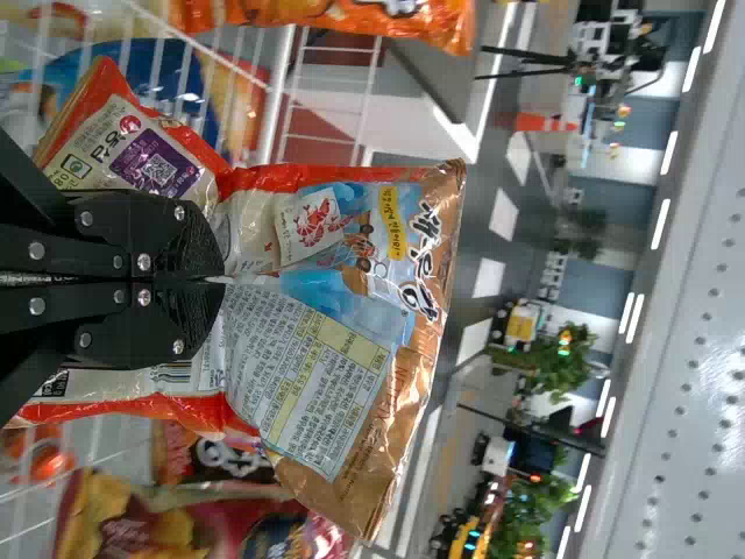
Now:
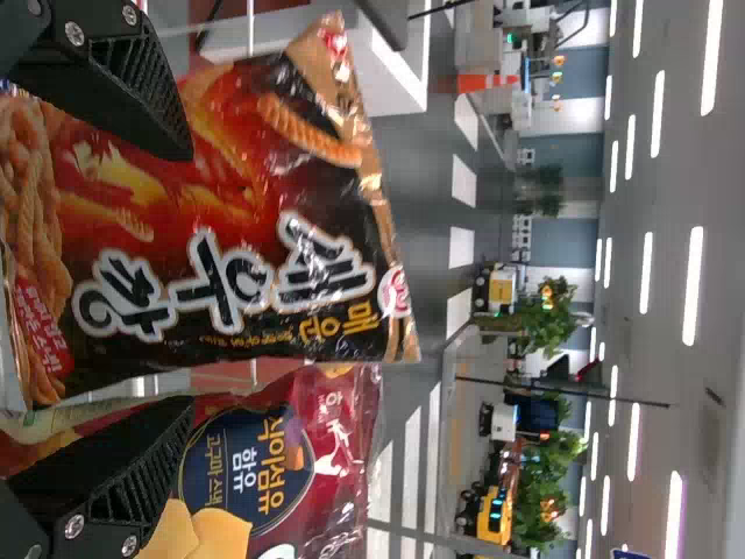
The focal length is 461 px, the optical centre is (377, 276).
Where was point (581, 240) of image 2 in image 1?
[612, 289]
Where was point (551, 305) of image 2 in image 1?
[567, 351]
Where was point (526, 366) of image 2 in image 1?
[532, 405]
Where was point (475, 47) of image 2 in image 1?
[541, 87]
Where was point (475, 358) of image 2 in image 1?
[480, 389]
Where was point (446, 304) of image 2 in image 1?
[463, 331]
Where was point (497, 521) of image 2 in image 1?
[471, 552]
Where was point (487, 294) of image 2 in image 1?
[505, 327]
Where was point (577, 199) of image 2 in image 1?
[617, 248]
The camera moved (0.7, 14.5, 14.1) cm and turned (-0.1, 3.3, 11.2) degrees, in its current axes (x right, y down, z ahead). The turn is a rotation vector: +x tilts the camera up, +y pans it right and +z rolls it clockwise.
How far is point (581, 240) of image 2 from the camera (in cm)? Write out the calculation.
In image 1: (612, 289)
Lens distortion: small
Corrected for the turn = (612, 289) rotated by (0.1, -3.3, -11.2) degrees = (578, 246)
Shift in y = 246 - 240 = 6 px, too small to triangulate
Depth by eye ≈ 779.9 cm
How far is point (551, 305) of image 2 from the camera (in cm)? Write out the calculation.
In image 1: (567, 351)
Lens distortion: small
Corrected for the turn = (567, 351) rotated by (0.1, -3.3, -11.2) degrees = (547, 314)
Shift in y = 314 - 305 = 9 px, too small to triangulate
Depth by eye ≈ 688.5 cm
